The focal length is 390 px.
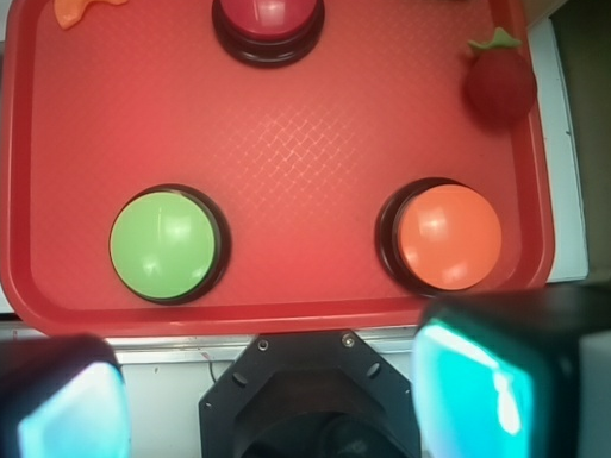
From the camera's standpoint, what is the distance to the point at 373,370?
27.7cm

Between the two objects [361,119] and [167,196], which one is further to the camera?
[361,119]

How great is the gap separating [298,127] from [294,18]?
0.259ft

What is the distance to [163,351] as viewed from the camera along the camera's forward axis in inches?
11.28

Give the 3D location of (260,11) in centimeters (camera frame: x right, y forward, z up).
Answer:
(-3.2, 27.3, 15.7)

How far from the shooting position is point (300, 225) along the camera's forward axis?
0.30m

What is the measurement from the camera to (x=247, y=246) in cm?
29.4

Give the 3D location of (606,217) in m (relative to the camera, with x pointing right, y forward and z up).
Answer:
(0.236, 0.307, 0.009)

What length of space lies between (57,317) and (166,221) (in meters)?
0.12

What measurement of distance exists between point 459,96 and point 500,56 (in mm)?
43

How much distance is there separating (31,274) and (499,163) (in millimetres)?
374

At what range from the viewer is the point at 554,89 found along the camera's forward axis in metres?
0.33

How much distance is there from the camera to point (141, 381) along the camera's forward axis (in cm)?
28.4

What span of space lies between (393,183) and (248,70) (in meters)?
0.14

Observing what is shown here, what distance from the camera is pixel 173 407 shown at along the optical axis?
285 millimetres

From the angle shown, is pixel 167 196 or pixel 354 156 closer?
pixel 167 196

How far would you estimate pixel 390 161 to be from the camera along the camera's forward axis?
0.31 m

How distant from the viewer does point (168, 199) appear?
0.851ft

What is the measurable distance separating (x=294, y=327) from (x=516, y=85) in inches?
9.18

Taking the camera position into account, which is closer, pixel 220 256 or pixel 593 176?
pixel 220 256

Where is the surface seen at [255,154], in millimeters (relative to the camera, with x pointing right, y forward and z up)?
(-38, 298, 57)
